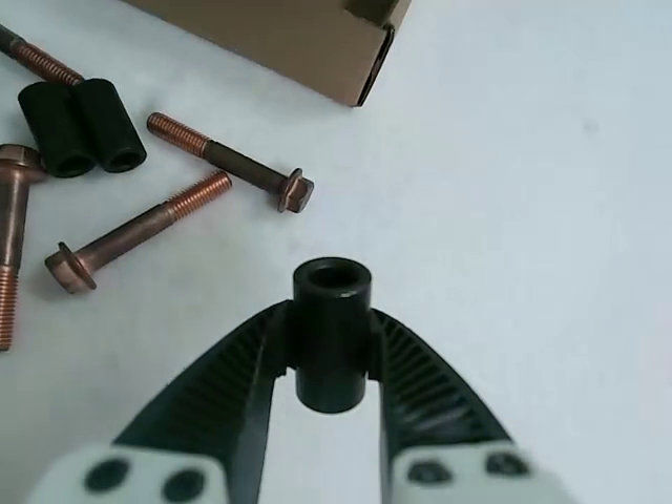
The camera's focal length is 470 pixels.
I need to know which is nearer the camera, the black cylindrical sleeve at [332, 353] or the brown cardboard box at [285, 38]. black cylindrical sleeve
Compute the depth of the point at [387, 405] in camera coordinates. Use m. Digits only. 0.094
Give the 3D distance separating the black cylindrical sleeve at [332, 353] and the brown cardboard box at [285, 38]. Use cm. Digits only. 14.0
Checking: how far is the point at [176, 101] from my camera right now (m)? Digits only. 0.213
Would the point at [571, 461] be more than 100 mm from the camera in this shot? yes
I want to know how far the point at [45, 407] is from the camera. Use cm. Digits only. 16.6
